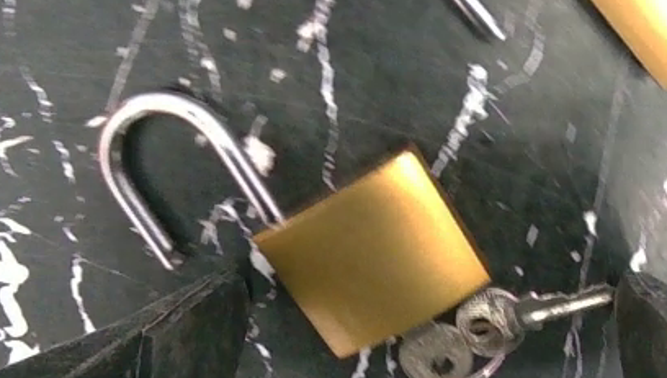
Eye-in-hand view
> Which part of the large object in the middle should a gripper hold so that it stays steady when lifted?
Grip it by opposite sides of its solid gold-coloured body rather than by the loose curved bar.
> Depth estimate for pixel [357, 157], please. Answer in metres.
0.144 m
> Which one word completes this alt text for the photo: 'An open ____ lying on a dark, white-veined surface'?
Padlock
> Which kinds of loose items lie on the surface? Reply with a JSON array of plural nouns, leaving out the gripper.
["padlocks", "keys"]
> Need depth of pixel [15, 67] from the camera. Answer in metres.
0.150 m
